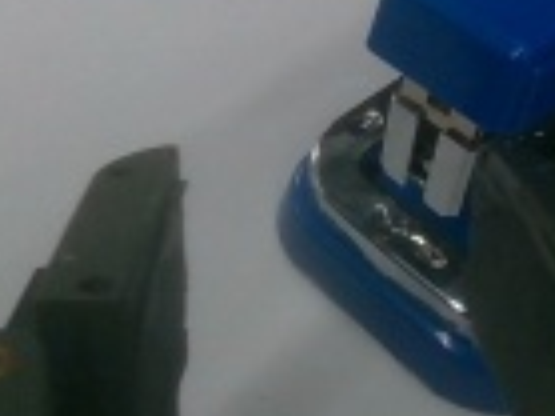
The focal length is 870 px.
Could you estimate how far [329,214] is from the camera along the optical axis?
0.471ft

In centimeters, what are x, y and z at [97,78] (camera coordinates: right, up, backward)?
(-3.8, 2.8, -18.2)

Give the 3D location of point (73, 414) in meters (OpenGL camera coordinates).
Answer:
(-0.018, -0.018, -0.078)

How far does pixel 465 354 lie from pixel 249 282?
0.04m

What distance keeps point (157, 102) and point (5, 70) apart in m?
0.04

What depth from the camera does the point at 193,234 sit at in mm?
157

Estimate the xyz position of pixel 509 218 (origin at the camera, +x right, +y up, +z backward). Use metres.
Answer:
(0.023, -0.001, -0.086)

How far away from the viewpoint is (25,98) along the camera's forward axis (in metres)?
0.18

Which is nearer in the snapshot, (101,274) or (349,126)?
(101,274)

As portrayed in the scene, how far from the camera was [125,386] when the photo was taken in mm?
78

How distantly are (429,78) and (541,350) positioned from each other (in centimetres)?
4.3

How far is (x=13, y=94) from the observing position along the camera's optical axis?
17.9cm

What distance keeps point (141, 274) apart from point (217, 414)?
0.06 metres

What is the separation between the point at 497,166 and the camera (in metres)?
0.10

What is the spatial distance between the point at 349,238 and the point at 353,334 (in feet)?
0.05

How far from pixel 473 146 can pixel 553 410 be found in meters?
0.04

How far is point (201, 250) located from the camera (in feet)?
0.51

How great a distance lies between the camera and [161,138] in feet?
0.56

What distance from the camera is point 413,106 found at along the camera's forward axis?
12.1cm
